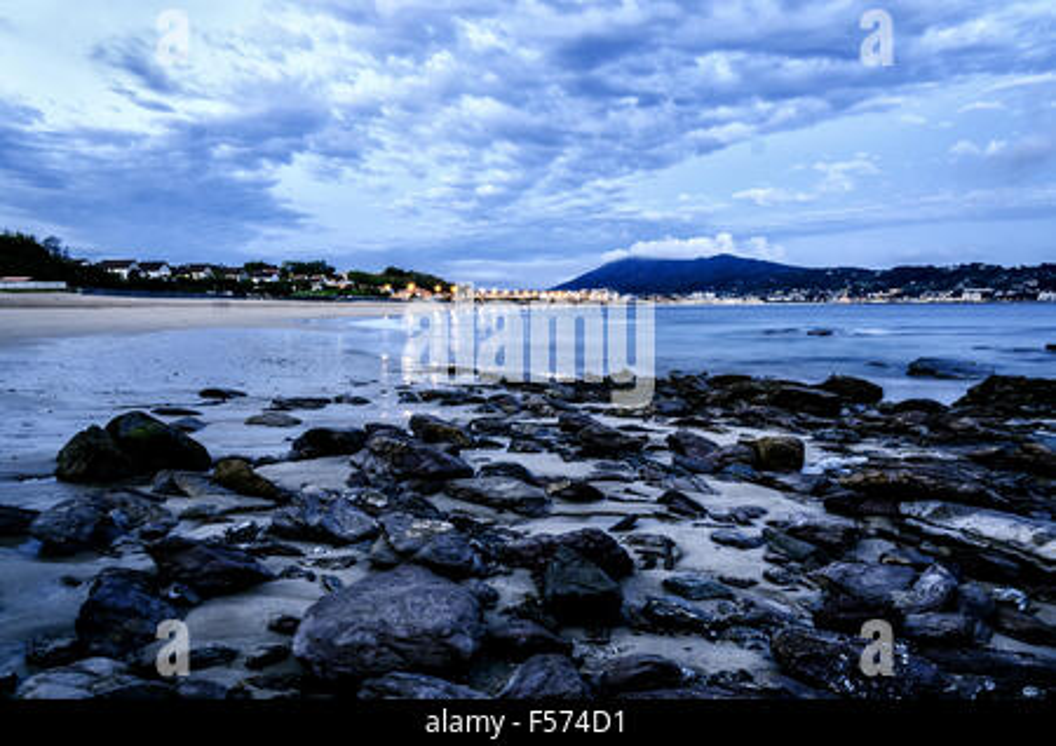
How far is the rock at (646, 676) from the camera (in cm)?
230.3
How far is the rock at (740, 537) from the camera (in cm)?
411.3
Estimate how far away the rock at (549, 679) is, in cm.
219.3
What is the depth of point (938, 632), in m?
2.81
